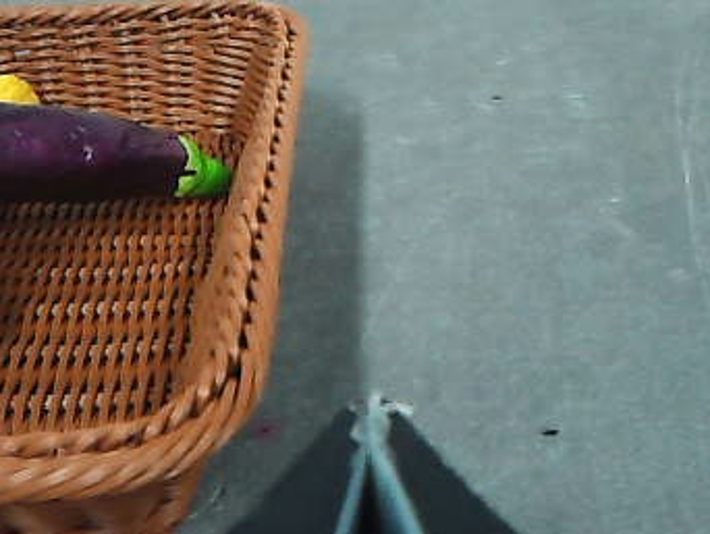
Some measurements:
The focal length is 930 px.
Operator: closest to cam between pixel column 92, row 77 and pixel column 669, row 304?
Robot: Pixel column 669, row 304.
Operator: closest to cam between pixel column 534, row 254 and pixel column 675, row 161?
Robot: Pixel column 534, row 254.
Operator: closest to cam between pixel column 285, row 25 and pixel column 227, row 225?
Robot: Pixel column 227, row 225.
